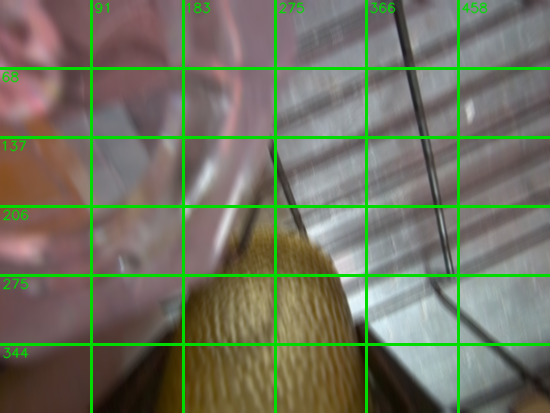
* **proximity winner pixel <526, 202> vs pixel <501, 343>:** pixel <526, 202>
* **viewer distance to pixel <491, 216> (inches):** 7.0
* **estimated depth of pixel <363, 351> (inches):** 3.3
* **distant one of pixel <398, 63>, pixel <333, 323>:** pixel <398, 63>
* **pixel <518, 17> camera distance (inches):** 5.5
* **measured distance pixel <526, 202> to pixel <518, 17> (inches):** 4.5
